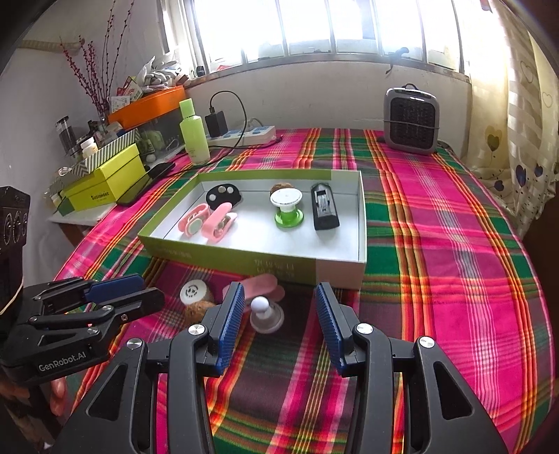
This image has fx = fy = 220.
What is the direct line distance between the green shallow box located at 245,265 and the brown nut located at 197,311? 2.3 inches
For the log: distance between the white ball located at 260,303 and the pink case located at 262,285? 0.9 inches
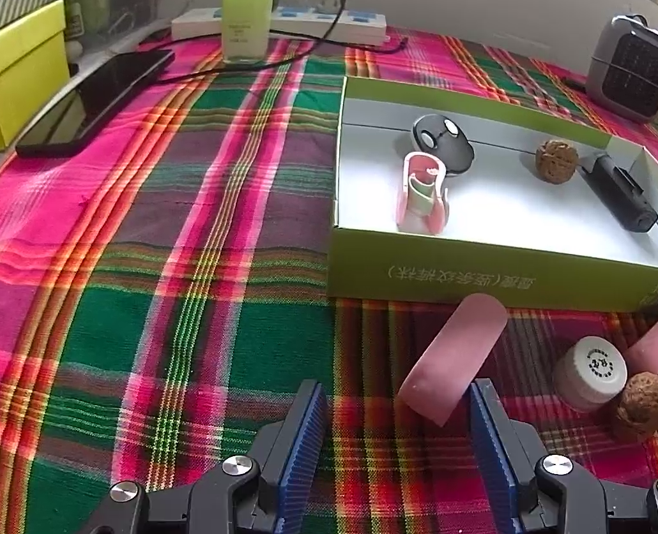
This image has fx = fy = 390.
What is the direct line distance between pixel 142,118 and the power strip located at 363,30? 10.5 inches
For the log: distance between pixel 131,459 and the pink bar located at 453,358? 4.4 inches
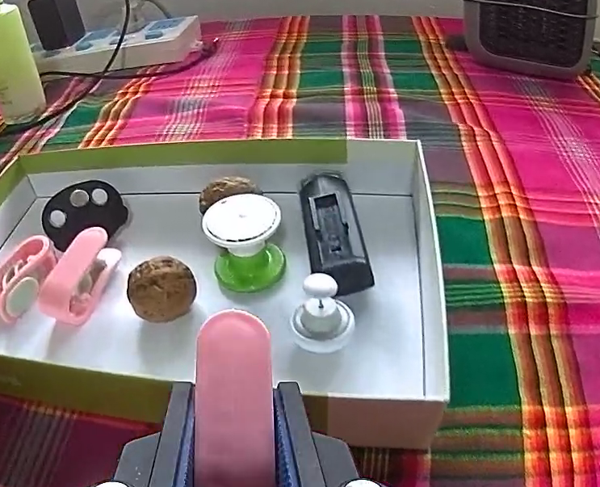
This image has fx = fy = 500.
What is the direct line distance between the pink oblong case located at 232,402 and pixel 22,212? 9.6 inches
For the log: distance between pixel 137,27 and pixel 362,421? 18.5 inches
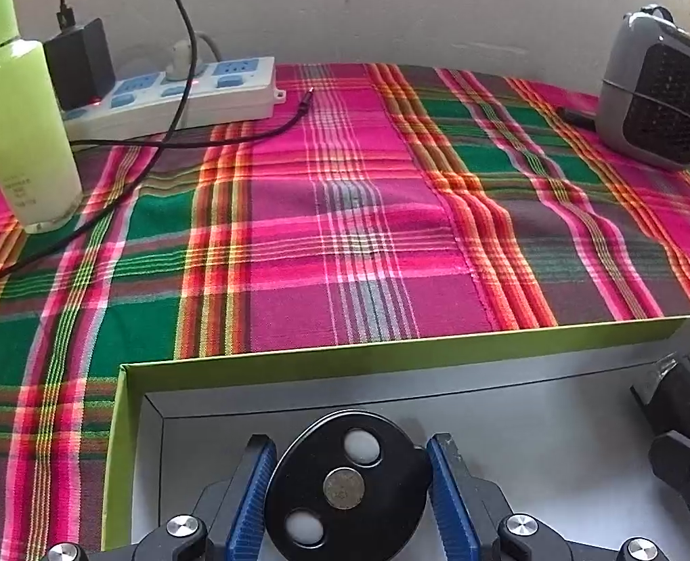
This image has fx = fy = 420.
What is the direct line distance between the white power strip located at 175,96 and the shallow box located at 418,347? 9.8 inches
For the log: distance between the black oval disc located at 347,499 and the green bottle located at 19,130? 8.8 inches
